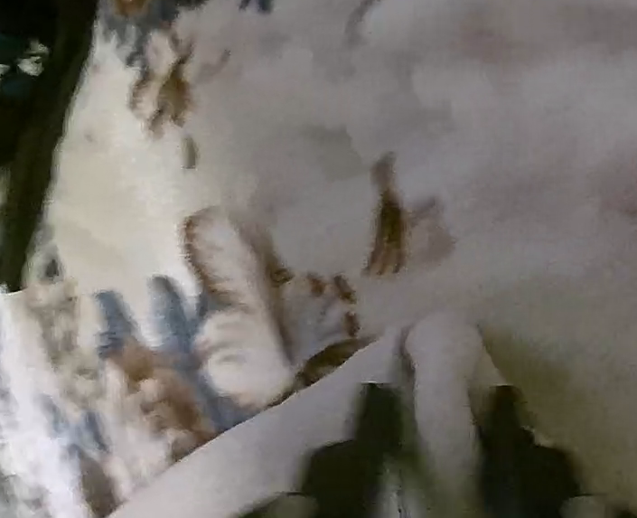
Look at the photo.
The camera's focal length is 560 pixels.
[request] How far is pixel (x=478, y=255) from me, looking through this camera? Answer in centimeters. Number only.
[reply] 12.9
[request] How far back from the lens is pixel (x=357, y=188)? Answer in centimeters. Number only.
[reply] 15.3
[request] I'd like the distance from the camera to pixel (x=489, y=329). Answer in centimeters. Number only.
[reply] 12.9
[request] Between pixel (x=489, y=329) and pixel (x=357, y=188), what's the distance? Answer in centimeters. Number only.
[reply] 5.3
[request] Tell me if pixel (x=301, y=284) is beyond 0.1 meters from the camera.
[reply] Yes.
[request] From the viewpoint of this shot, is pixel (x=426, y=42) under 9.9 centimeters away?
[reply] No.
